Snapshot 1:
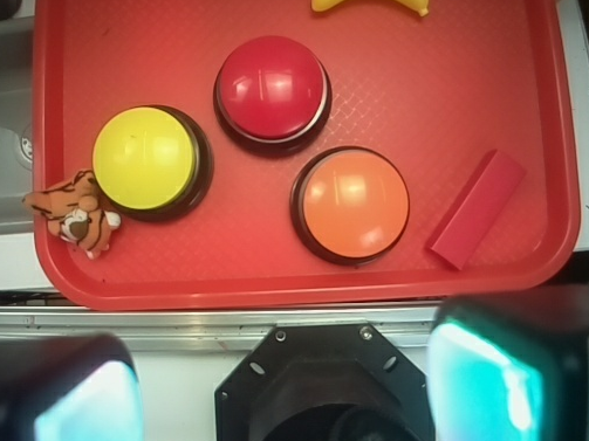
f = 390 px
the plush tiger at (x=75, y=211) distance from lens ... 0.282 m
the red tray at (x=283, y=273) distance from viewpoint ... 0.303 m
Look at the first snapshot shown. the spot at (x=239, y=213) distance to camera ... 0.302 m
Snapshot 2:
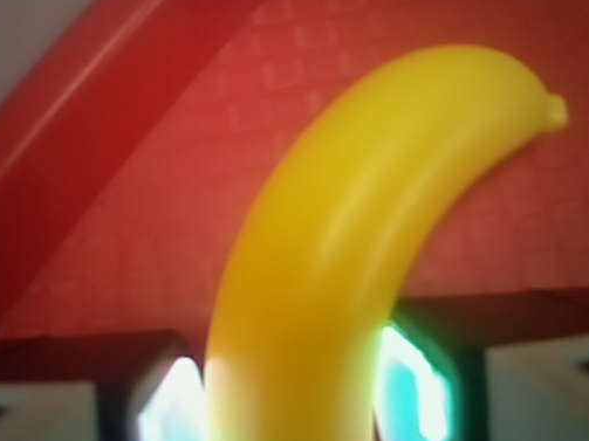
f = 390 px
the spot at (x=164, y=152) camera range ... 0.076 m
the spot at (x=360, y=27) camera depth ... 0.080 m
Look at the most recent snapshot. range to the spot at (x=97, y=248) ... 0.073 m
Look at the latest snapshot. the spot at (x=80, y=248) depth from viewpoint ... 0.073 m
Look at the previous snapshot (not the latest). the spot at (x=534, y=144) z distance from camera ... 0.313 m
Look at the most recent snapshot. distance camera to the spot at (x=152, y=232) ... 0.074 m
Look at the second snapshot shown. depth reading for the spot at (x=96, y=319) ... 0.071 m
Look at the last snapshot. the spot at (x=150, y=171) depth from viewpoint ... 0.075 m
